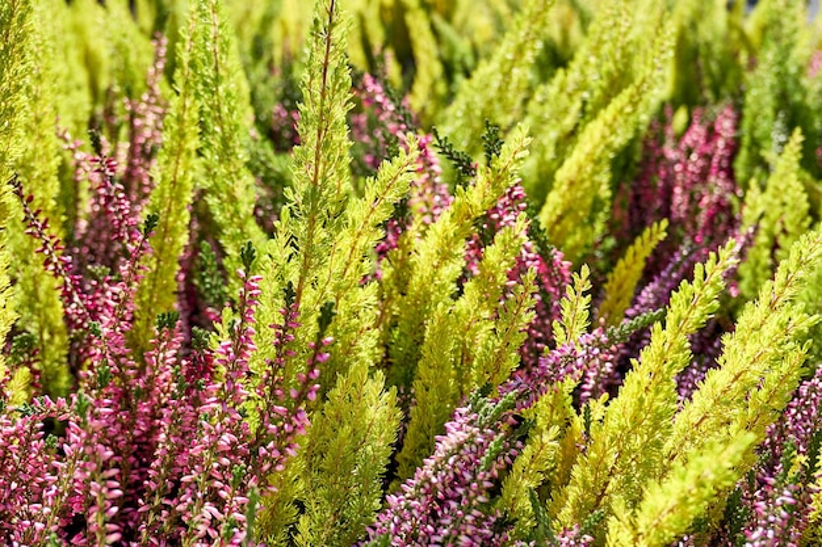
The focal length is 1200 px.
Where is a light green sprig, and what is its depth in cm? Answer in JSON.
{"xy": [170, 196], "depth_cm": 42.2}
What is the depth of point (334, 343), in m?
0.379
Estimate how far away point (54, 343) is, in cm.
43.8
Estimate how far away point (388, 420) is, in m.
0.360
